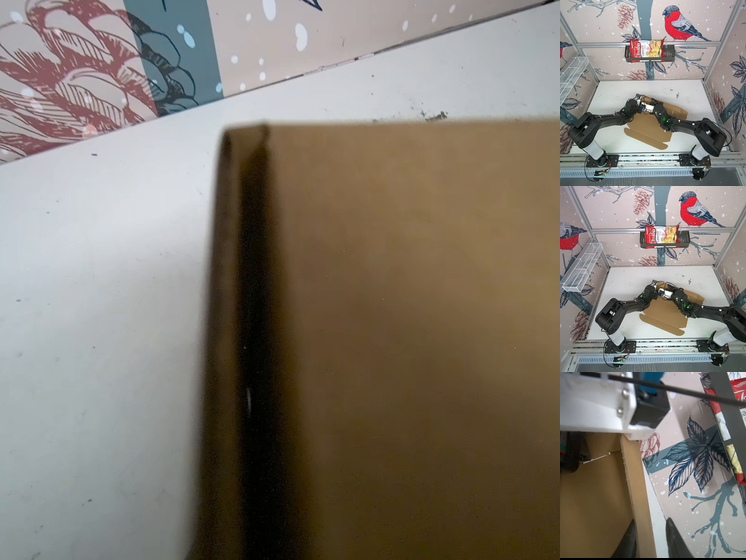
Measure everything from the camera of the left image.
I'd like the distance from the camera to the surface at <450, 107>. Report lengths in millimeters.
The camera is 355 mm from the surface at <450, 107>.
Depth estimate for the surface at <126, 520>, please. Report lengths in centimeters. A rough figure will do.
The camera is 16 cm from the surface at <126, 520>.
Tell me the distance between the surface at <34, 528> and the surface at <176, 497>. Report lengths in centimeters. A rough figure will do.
7 cm
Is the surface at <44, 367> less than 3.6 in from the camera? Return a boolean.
false
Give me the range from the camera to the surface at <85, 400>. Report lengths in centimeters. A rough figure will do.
19 cm from the camera.
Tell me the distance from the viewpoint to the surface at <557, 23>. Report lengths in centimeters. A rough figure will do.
The depth is 46 cm.
